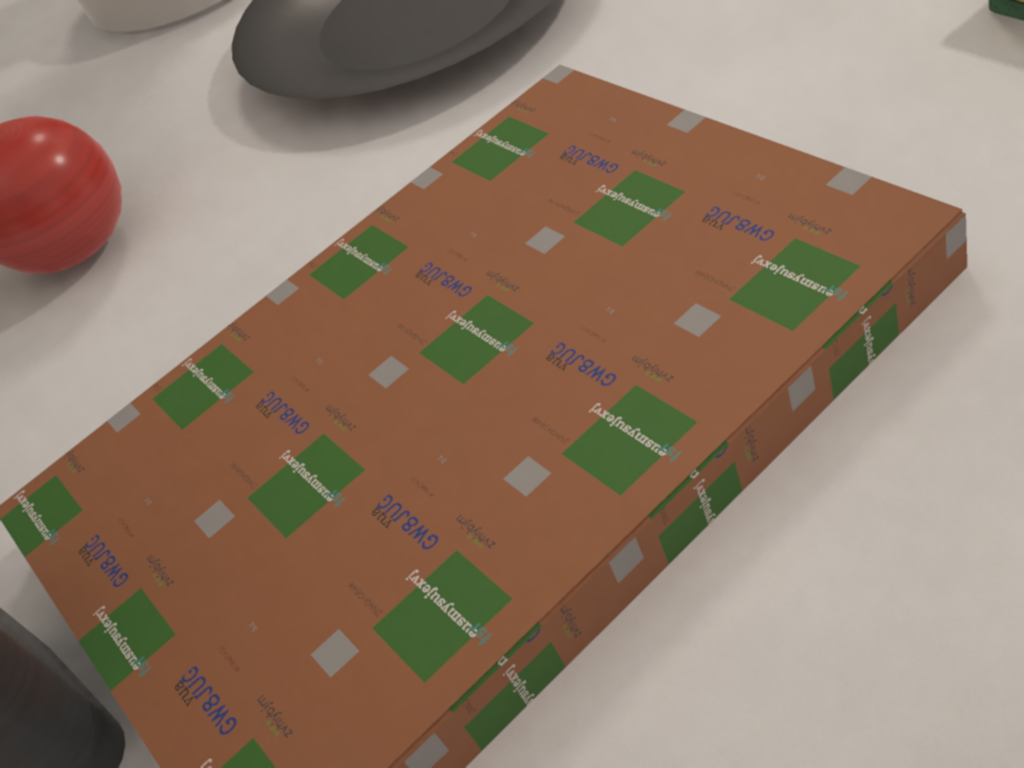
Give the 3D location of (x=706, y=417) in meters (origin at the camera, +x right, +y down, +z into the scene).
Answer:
(0.047, 0.008, 0.272)

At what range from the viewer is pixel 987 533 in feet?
0.83

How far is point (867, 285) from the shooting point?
284 mm

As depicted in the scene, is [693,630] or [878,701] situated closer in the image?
[878,701]

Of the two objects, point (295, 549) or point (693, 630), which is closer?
point (693, 630)

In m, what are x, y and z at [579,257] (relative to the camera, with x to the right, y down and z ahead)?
(0.019, -0.037, 0.325)

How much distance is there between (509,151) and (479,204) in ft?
0.09

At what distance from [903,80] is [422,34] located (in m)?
0.20

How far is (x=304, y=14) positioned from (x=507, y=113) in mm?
175

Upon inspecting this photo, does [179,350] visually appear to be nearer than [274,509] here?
No

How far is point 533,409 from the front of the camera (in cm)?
29.1

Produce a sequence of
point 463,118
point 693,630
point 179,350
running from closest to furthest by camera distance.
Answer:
point 693,630 → point 179,350 → point 463,118

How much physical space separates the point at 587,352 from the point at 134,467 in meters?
0.14

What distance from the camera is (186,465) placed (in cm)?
31.8

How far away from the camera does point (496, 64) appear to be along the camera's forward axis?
17.70 inches

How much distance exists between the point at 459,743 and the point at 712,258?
0.14 meters

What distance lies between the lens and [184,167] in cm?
47.3

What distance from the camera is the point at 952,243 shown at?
29.3 centimetres

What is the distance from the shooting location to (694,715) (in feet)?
0.80

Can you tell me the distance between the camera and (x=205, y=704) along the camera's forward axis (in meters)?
0.26

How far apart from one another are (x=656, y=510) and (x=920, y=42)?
0.21m

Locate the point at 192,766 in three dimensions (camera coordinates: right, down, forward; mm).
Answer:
(-71, 86, 252)

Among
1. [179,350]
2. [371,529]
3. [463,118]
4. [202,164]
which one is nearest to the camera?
[371,529]
